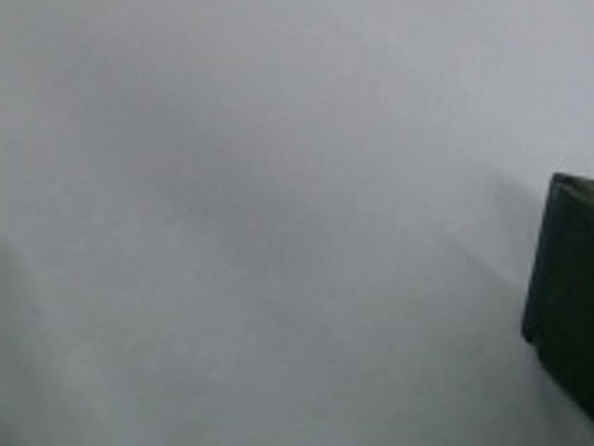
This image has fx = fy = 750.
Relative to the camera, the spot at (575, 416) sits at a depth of 10.6 cm.
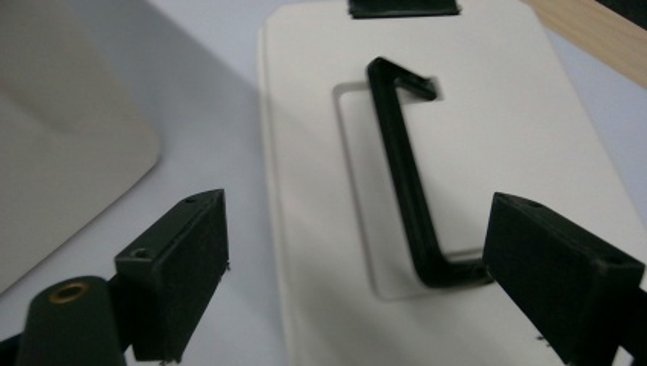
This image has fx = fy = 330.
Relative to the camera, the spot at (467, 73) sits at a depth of 19.6 cm.
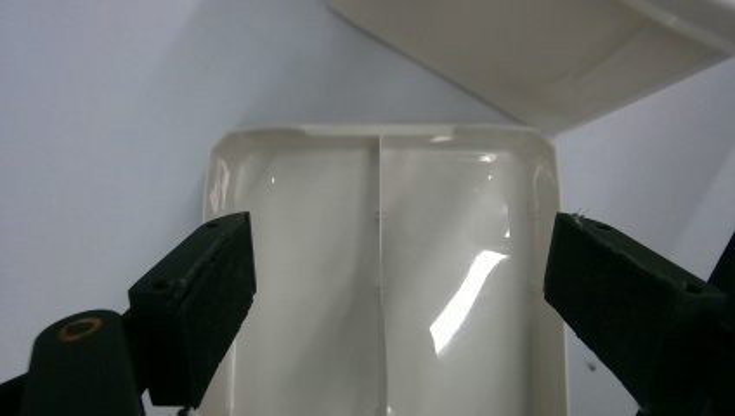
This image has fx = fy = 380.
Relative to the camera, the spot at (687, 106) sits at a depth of 20.7 cm.
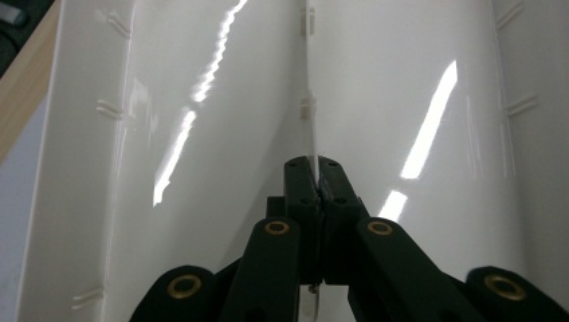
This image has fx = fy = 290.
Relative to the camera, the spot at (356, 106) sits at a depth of 18.7 cm.
